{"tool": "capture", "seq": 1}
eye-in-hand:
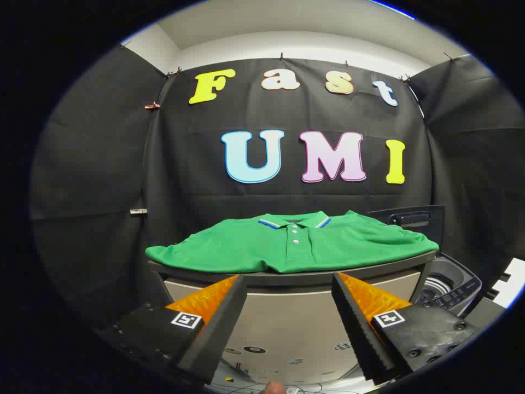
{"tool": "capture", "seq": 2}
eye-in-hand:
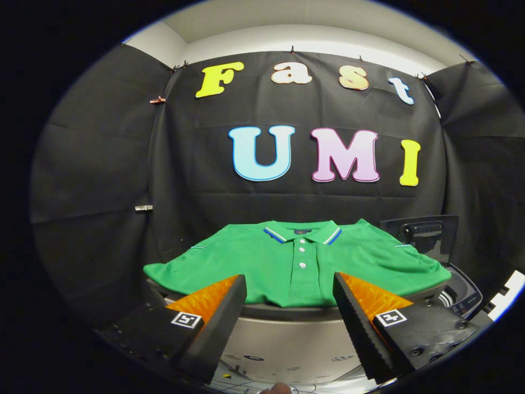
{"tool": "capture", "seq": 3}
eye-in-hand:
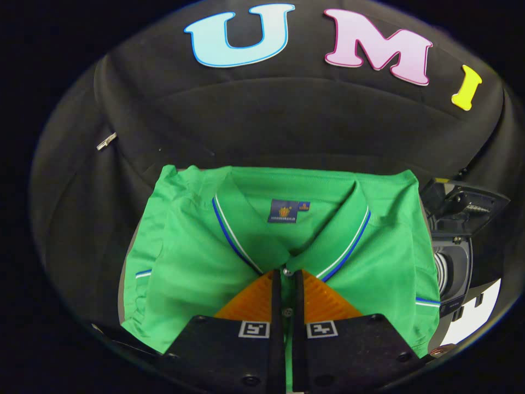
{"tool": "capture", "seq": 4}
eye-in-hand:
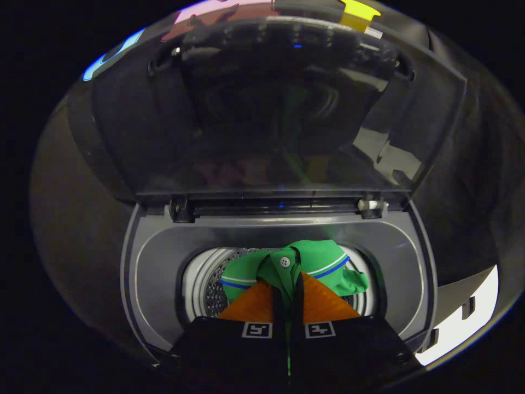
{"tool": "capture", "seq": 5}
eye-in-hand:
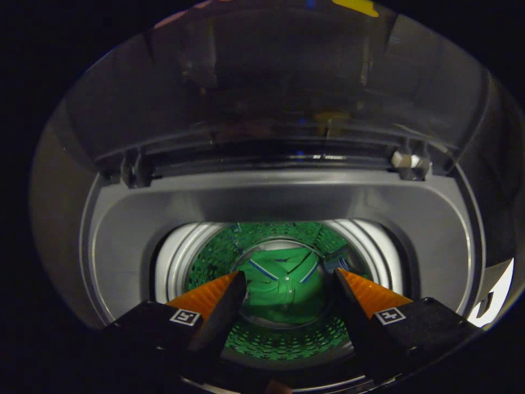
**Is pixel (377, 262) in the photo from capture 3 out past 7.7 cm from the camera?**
yes

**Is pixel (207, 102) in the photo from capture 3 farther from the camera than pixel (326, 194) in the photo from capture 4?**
yes

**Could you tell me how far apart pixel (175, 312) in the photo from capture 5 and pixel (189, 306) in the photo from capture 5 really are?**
about 1.8 cm

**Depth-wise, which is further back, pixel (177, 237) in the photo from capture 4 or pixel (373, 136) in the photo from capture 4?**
pixel (177, 237) in the photo from capture 4

